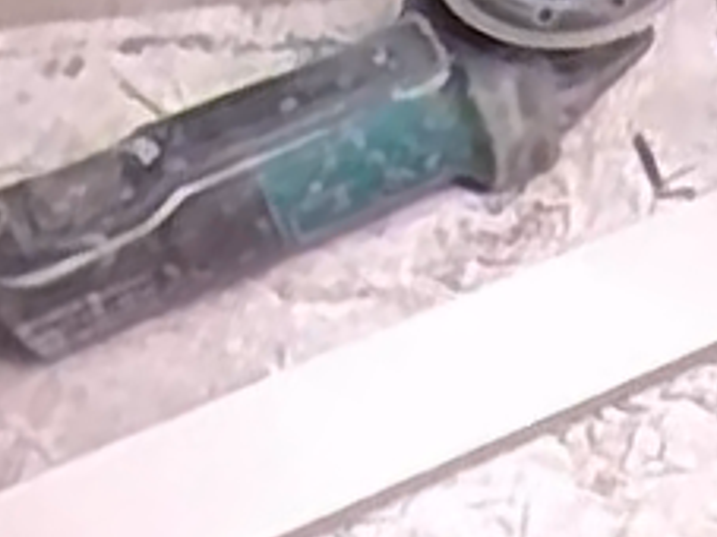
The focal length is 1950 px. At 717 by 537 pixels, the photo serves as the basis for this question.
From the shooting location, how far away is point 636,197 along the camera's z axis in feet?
2.457

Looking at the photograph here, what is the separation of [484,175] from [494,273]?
0.038 metres

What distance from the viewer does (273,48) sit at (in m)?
0.815

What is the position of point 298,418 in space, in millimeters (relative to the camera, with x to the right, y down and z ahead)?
(-22, 56, 750)

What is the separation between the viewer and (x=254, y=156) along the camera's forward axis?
0.716 metres

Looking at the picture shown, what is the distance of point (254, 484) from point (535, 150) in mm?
170

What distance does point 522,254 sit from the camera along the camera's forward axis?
2.421 ft

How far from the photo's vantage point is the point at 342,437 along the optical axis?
77.1cm

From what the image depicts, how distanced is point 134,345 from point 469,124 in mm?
149

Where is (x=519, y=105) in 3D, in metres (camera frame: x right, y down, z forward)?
(0.058, -0.059, 0.707)

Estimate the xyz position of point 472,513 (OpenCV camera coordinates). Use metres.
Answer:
(0.040, 0.085, 0.683)

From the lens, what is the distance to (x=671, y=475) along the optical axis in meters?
0.678

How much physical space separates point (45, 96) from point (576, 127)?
218 millimetres

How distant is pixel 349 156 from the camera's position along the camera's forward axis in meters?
0.716

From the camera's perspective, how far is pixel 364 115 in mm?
713

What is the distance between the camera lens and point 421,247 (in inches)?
29.61

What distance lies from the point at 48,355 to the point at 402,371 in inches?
5.14
